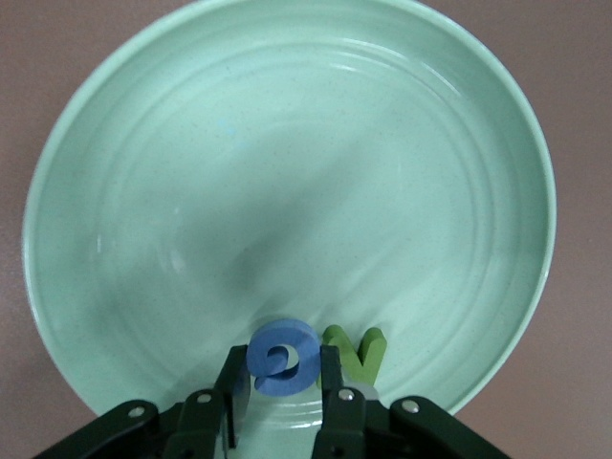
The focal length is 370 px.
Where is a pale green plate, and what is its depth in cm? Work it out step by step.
Pixel: (321, 163)
Endpoints: (27, 206), (553, 205)
Apparent size = √((553 - 27)² + (206 - 205)²) = 526 px
Real size ≈ 18.8 cm
Distance from the camera = focal length · real size / apparent size = 370 · 18.8 / 526 = 13.2 cm
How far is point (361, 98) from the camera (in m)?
0.139
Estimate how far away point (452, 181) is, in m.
0.155
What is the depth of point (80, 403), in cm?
16.8
